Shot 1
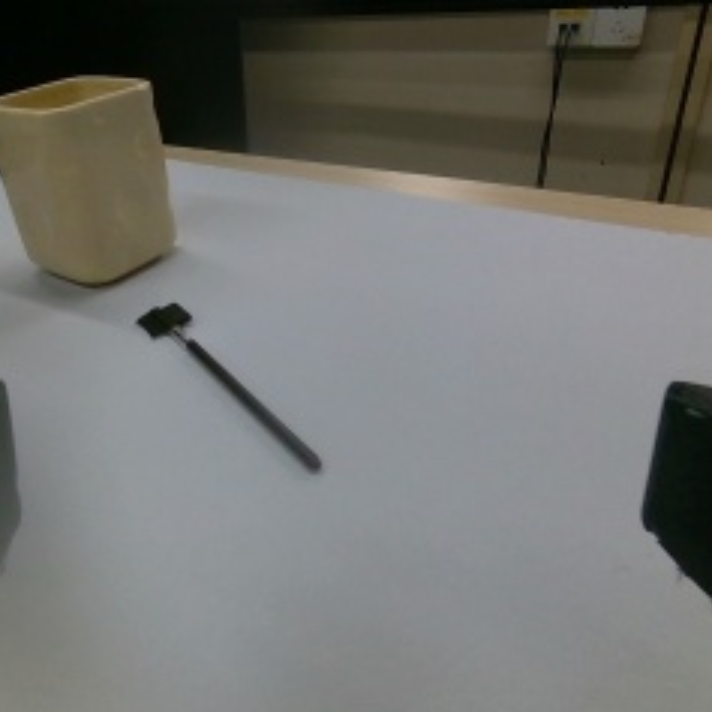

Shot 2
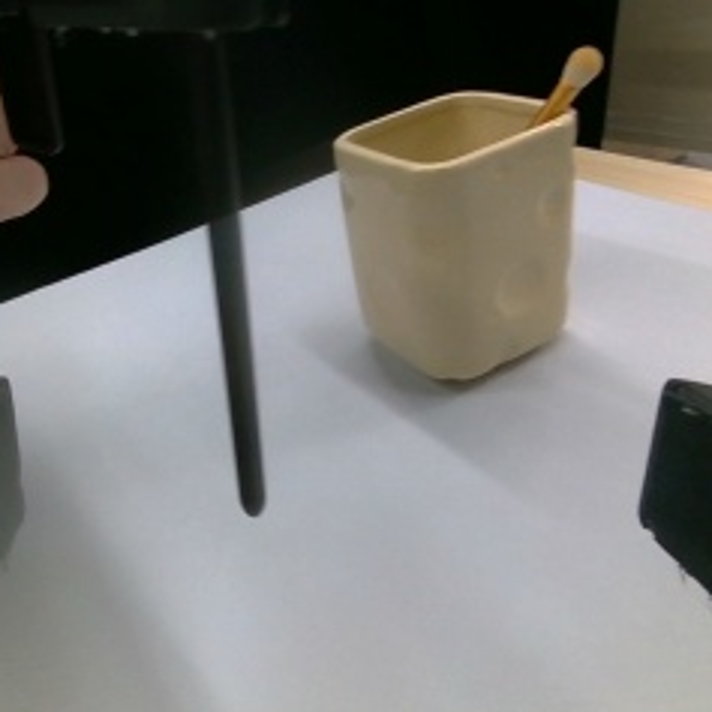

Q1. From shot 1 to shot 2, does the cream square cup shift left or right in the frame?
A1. right

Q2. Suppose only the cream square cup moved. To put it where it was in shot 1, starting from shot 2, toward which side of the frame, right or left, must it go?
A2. left

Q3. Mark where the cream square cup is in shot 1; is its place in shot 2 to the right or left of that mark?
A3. right

